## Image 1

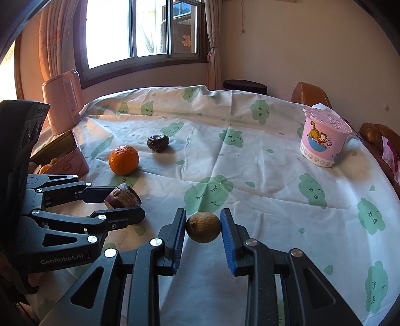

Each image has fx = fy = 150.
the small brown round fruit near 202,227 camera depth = 10.6 cm
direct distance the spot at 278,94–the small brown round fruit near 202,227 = 242.4 cm
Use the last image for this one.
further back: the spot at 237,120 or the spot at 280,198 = The spot at 237,120
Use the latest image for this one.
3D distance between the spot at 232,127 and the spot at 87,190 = 28.1 cm
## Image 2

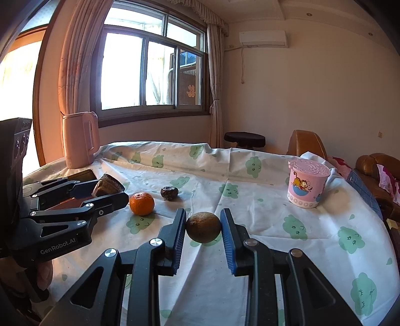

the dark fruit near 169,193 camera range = 30.0 cm
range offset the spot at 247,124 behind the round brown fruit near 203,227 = 226.9 cm
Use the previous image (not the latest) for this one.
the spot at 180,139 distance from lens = 27.3 cm
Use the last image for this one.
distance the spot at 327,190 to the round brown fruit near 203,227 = 33.7 cm
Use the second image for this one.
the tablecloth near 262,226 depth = 23.6 cm
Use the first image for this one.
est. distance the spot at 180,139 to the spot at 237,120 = 13.7 cm
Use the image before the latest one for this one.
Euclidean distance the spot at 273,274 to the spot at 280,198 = 13.9 cm
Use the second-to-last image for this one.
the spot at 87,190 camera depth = 12.9 cm
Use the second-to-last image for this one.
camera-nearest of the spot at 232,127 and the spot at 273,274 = The spot at 273,274
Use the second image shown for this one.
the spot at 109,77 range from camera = 106.4 cm
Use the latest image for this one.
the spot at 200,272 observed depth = 15.9 cm
